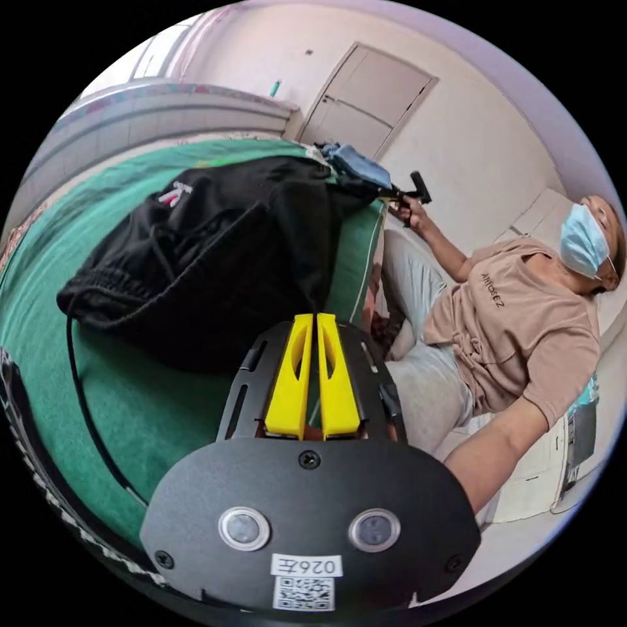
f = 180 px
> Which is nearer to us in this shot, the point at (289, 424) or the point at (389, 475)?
The point at (389, 475)
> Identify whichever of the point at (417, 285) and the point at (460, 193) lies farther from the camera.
The point at (460, 193)
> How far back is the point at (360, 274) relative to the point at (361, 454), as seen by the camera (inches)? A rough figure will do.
14 in
